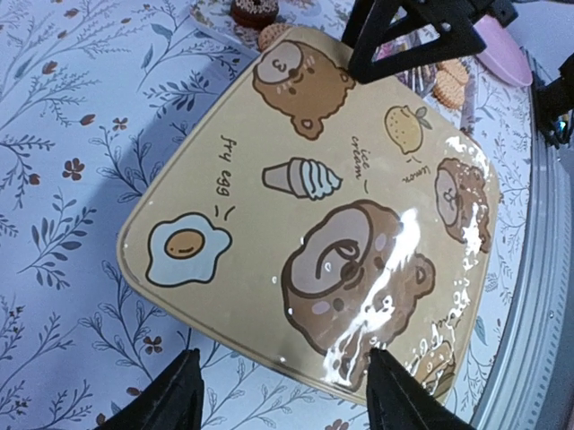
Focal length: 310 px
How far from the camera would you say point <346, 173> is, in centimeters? 14.9 cm
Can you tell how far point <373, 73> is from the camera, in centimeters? 16.4 cm
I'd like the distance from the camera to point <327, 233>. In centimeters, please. 13.6 cm
